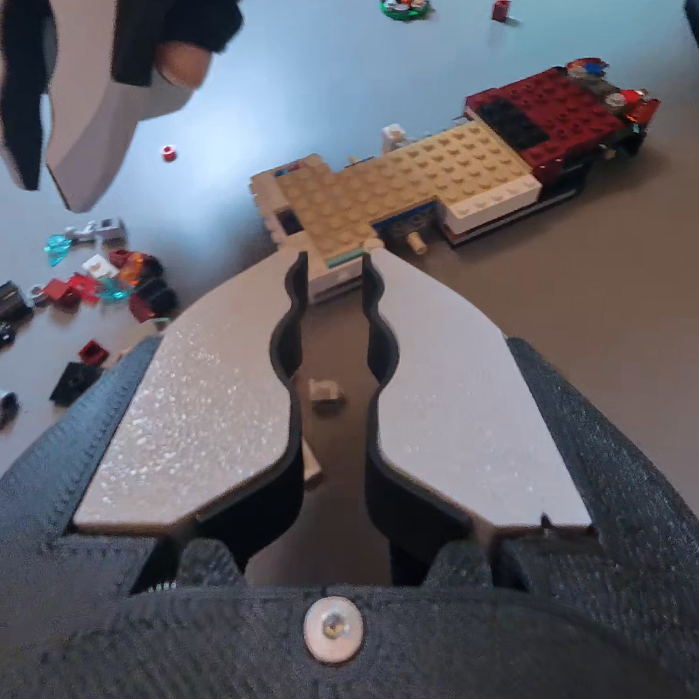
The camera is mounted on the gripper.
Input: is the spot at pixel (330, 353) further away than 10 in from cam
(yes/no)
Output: no
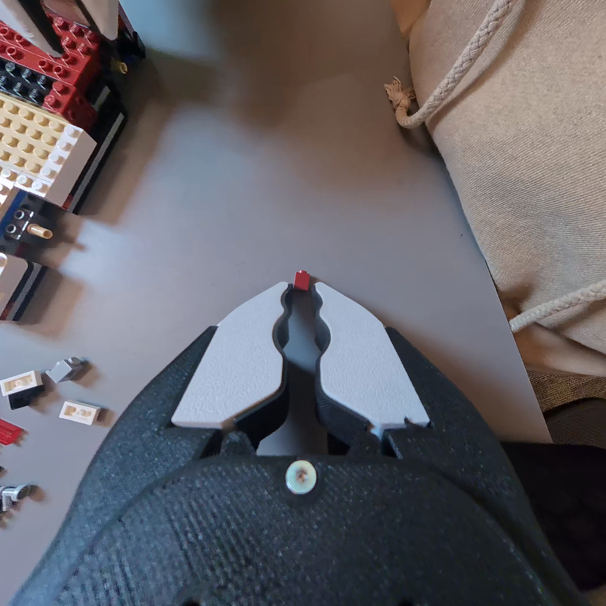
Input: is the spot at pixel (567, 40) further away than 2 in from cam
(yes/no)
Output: yes
